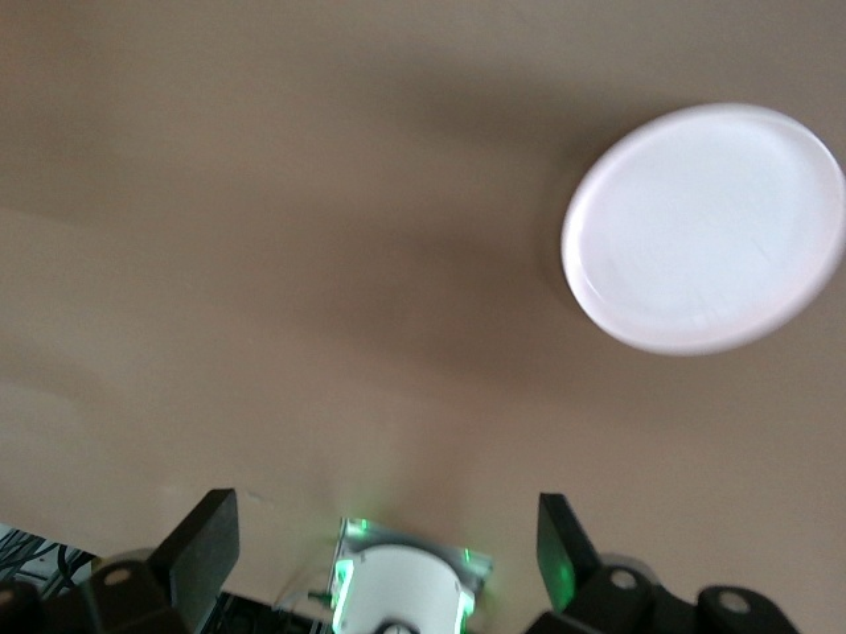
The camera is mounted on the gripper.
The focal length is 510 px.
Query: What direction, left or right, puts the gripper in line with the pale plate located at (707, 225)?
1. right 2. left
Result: 1. right
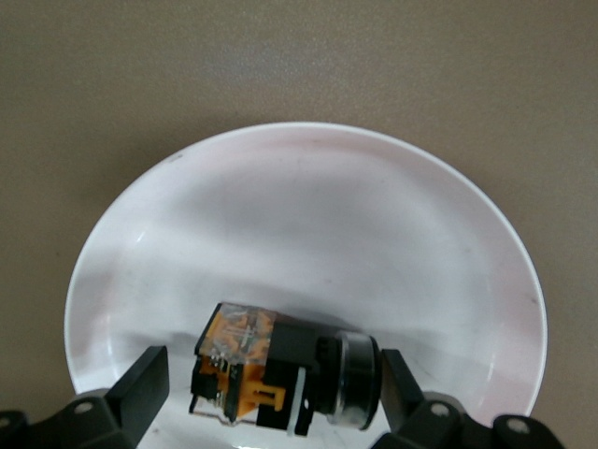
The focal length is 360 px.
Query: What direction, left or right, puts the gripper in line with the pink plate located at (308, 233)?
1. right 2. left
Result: 1. right
